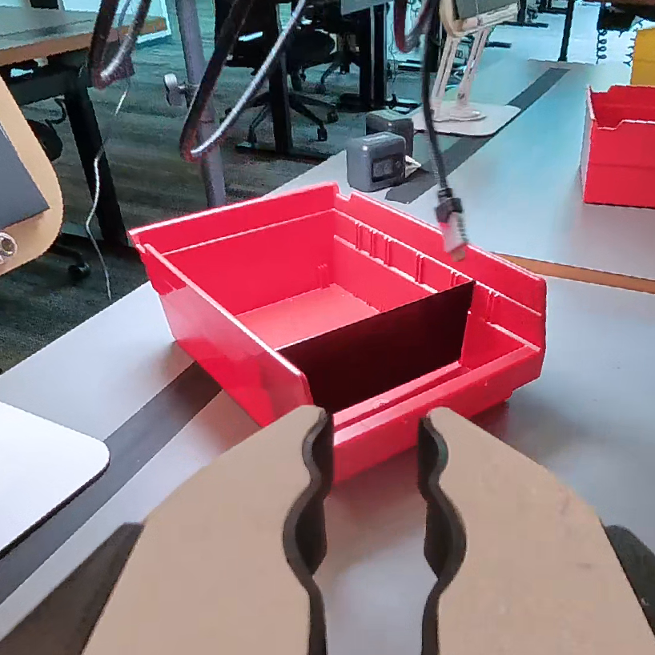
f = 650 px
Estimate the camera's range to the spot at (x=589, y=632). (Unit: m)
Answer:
Roughly 0.069 m
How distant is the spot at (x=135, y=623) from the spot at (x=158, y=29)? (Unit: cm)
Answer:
Roughly 547.3 cm
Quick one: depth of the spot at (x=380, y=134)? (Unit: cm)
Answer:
Roughly 95.1 cm
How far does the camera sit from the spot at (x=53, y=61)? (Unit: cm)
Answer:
Roughly 204.6 cm
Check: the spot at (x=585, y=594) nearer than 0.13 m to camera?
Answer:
Yes
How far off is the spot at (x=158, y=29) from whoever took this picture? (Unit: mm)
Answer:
Roughly 5067 mm
